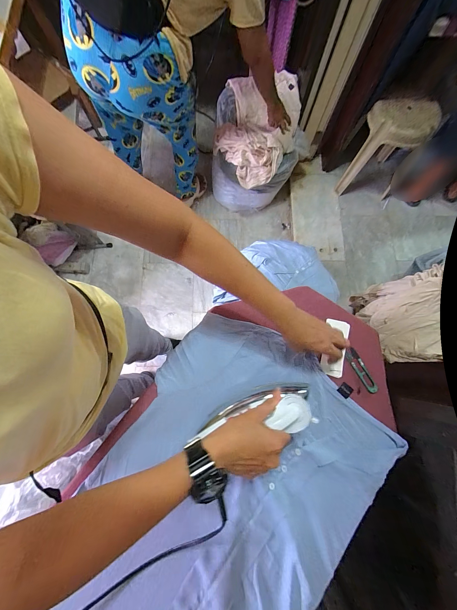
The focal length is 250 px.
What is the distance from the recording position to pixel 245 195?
56.20 inches

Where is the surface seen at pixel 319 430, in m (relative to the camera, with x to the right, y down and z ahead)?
(0.179, 0.246, 0.483)

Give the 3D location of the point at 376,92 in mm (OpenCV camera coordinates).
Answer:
(726, -1042, 1208)

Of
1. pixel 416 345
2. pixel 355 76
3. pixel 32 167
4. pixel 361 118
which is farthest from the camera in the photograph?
pixel 361 118

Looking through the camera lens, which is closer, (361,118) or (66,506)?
(66,506)

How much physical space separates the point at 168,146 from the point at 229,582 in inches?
75.18

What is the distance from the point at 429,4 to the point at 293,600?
1.780 meters

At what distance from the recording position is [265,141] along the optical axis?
3.753 feet

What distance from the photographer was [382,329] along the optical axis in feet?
2.842

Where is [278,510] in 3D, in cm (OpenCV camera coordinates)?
(9.2, 37.5, 45.0)

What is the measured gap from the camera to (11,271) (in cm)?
20.0

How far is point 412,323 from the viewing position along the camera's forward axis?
801 mm

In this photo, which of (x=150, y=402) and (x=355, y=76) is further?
(x=355, y=76)

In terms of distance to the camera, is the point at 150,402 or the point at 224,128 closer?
the point at 150,402

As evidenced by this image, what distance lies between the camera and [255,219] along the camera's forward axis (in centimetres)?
155.9

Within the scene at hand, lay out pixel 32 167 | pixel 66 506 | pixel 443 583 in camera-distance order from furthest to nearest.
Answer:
pixel 443 583, pixel 66 506, pixel 32 167

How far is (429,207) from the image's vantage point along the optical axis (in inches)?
59.82

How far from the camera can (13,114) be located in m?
0.165

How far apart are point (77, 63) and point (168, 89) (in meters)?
0.262

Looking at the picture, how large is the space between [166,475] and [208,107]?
6.963 ft

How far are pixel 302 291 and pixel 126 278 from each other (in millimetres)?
1171

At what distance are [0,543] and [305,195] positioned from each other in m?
1.748

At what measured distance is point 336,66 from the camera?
3.613ft
